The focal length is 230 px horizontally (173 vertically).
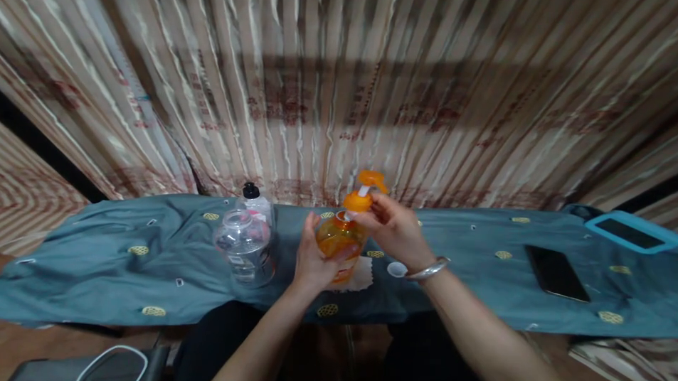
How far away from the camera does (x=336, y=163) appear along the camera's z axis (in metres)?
1.054

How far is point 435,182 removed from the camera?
3.770 feet

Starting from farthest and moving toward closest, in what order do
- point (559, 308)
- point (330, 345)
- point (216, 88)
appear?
point (216, 88) > point (330, 345) > point (559, 308)

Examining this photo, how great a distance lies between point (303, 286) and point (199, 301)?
255 mm

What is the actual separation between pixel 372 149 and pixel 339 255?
0.854m

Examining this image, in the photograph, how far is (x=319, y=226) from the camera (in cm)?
33.9

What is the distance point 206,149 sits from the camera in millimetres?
968

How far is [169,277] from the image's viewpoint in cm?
39.0

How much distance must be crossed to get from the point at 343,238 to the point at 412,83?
81.8 centimetres

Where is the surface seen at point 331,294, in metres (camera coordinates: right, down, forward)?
(-0.014, 0.271, 0.425)

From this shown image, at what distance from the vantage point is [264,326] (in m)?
0.246

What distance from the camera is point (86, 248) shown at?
0.390 metres

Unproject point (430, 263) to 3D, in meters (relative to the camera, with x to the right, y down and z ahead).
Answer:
(0.100, 0.108, 0.258)

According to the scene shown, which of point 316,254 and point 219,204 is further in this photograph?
point 219,204

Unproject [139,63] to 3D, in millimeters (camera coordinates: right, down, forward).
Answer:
(-635, -536, 696)

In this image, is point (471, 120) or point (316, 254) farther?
point (471, 120)

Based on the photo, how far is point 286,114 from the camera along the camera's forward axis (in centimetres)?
89.9

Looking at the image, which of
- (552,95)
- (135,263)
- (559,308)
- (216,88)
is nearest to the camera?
(135,263)

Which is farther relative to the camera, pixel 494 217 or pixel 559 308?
pixel 494 217

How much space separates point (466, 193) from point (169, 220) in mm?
1265

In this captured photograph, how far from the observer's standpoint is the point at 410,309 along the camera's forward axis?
42.3 centimetres

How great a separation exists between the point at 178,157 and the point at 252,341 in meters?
1.063

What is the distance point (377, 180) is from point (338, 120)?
2.444ft
